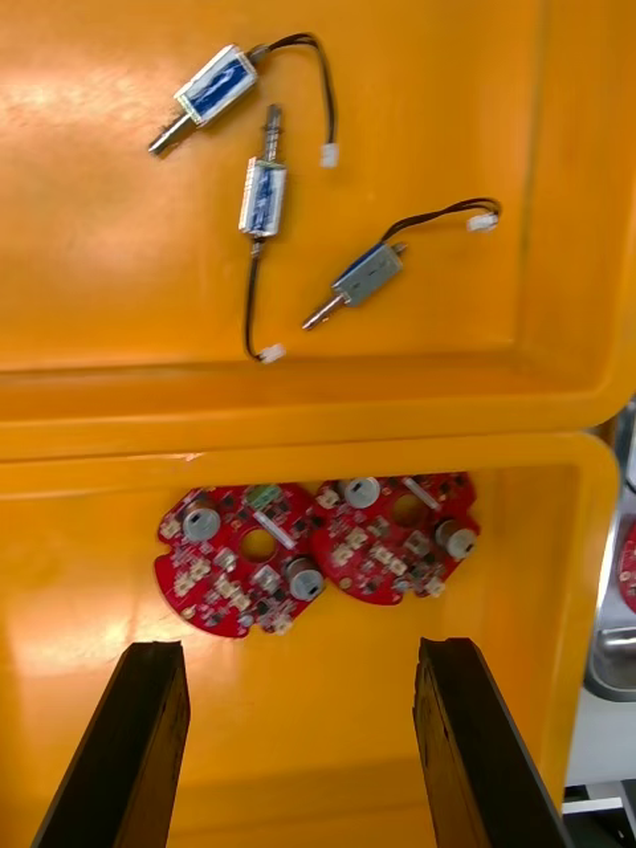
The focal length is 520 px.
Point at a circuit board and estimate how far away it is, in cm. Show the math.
Position in the image: (370, 551)
Edges: (311, 545), (475, 536)
Span in pixels = sqrt((475 - 311)**2 + (545 - 536)**2) = 164 px
Actual span ~ 8.4 cm
Distance from the camera = focal length * actual span / span in pixels = 520 * 8.4 / 164 = 26.6 cm
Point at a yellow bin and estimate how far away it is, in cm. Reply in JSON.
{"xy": [325, 729], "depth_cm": 31.9}
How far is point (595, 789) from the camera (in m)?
0.366
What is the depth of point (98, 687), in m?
0.294
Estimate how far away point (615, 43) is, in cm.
18.7
